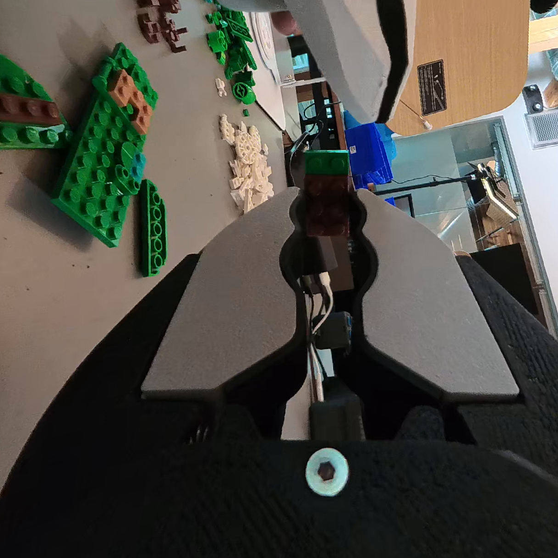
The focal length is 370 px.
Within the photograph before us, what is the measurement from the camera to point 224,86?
30.2 centimetres

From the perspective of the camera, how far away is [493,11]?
1.329 ft

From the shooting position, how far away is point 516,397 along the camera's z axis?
6.2cm

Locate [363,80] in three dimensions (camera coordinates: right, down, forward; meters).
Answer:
(0.027, -0.063, 0.104)

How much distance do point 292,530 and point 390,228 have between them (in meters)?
0.072

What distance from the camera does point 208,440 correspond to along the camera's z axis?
0.071 metres

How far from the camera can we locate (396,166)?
12.551 feet

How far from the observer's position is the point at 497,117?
11.361ft

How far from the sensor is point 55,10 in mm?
145

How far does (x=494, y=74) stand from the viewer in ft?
1.484

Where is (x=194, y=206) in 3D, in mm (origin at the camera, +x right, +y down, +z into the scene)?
(-52, -49, 241)

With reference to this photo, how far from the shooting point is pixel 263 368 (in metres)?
0.073

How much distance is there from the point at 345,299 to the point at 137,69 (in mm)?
1662

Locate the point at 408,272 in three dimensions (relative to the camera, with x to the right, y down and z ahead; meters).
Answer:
(0.032, -0.002, 0.087)
